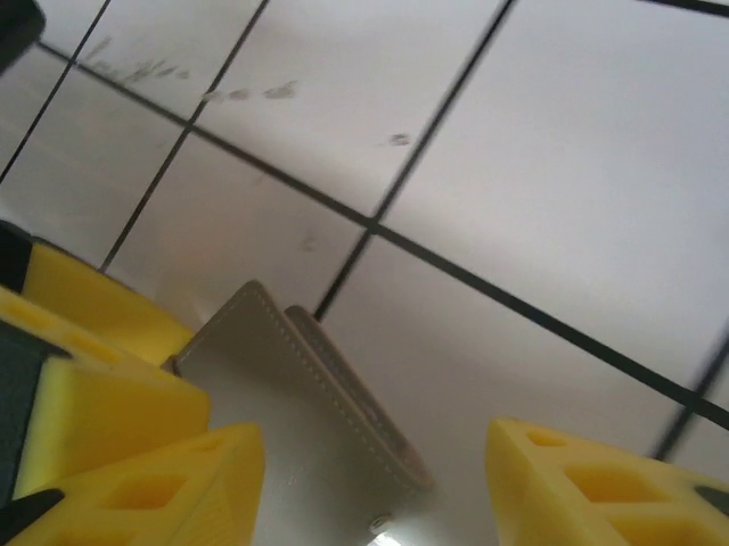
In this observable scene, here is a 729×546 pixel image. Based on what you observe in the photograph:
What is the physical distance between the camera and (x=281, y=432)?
12.3cm

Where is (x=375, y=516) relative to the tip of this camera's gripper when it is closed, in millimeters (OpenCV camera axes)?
(1, 27, 22)

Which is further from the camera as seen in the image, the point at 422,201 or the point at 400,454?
the point at 422,201

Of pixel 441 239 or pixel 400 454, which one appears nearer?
pixel 400 454

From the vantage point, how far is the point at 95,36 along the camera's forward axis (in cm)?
22.8

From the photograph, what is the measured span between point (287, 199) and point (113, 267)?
85mm

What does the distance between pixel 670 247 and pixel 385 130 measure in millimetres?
93

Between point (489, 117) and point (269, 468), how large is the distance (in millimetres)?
124

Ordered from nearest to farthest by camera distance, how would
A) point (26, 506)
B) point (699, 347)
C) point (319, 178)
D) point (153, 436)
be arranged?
point (26, 506) < point (153, 436) < point (699, 347) < point (319, 178)

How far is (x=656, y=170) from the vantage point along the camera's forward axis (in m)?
0.12

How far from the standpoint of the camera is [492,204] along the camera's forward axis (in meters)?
0.14

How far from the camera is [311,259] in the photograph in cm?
15.5

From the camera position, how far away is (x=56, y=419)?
0.213 feet

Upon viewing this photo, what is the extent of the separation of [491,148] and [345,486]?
10.7 centimetres

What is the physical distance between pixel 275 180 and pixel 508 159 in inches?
3.27

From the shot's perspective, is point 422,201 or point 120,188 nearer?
point 422,201

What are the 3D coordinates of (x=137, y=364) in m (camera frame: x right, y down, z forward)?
(-0.045, 0.017, 0.088)

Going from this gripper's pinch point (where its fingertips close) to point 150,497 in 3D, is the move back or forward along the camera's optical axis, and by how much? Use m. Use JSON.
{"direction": "back", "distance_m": 0.022}

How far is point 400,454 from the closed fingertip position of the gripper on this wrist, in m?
0.03

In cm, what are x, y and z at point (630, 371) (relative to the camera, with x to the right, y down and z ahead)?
(6.8, 2.4, 11.4)

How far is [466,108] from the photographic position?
14.6cm

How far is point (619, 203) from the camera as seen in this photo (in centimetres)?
12.3

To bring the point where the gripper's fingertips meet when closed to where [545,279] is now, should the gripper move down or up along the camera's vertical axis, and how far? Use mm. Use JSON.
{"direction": "up", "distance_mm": 34}

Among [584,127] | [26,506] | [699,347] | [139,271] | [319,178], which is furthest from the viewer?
[139,271]

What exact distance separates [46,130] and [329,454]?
0.735 feet

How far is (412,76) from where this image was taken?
0.16 meters

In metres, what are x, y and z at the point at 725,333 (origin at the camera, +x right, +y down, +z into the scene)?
(0.088, 0.014, 0.109)
